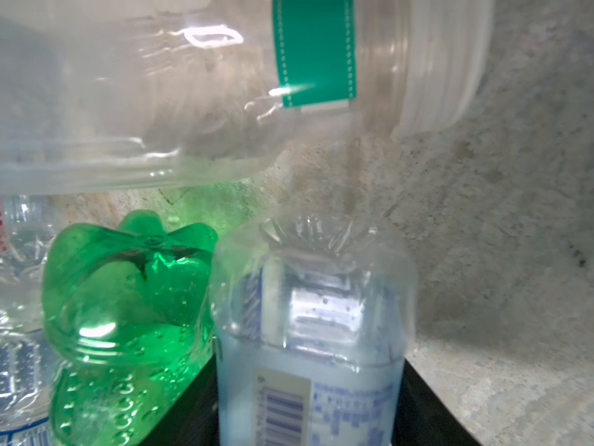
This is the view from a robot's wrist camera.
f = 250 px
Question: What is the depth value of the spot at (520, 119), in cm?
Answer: 8.2 centimetres

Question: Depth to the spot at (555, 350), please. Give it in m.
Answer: 0.095 metres

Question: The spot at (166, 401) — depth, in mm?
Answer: 94 millimetres

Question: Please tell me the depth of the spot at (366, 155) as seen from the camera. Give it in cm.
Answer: 9.9 centimetres

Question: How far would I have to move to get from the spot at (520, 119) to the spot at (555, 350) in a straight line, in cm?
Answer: 8.4 centimetres

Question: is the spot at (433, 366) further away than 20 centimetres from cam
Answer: no

